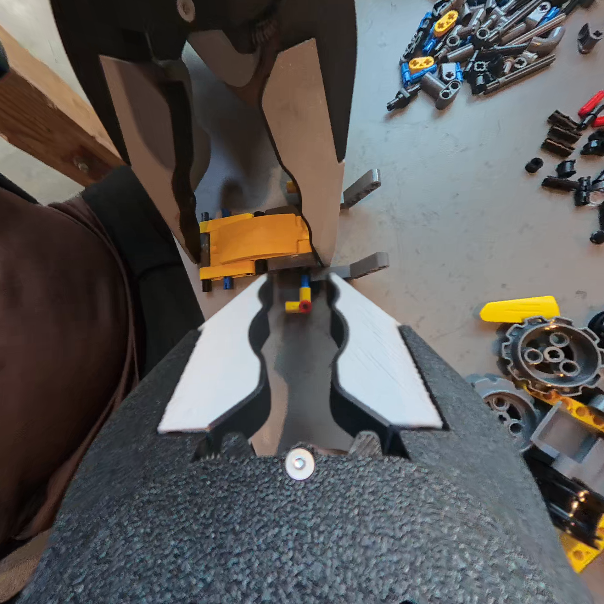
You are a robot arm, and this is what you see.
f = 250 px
Operator: Compare the depth of the small yellow elbow connector at (305, 294) and the spot at (168, 371). Which is farther?
Robot: The more distant is the small yellow elbow connector at (305, 294).
Operator: The spot at (58, 178) — depth?
Robot: Maybe 106.8 centimeters.
Operator: distance from camera to the dark grey toothed wheel at (552, 354)?
Robot: That's 13.0 centimeters.
Operator: Could you estimate how far the loose yellow wedge panel at (519, 309) is from the camera?
Robot: It's 13.9 centimeters away.
Operator: Quick one: depth of the spot at (485, 526)?
Robot: Approximately 4.4 centimeters.
Operator: Work out how far the spot at (457, 298) is from the camera's viewpoint.
Robot: I'd say 15.1 centimeters.
